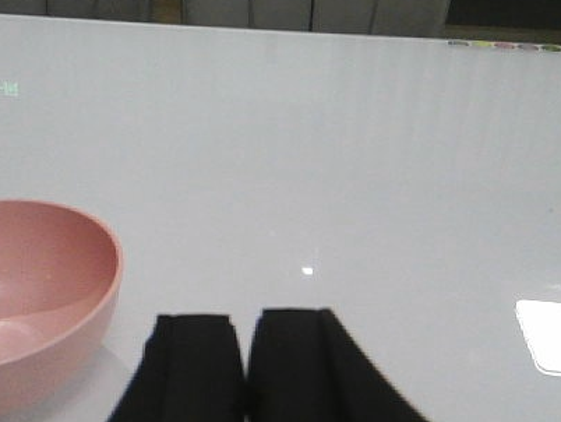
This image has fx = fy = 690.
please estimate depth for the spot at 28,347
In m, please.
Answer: Close to 0.346 meters.
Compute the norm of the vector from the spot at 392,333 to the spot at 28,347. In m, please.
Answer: 0.195 meters or so.
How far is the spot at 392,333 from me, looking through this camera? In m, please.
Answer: Close to 0.392 meters.
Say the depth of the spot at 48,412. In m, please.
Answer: It's roughly 0.324 meters from the lens.
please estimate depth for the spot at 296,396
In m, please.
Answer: That's 0.094 meters.
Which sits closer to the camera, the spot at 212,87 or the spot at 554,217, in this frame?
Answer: The spot at 554,217 is in front.
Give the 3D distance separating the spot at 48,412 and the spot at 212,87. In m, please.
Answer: They're about 0.444 meters apart.
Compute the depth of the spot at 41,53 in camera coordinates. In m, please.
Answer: Close to 0.763 meters.
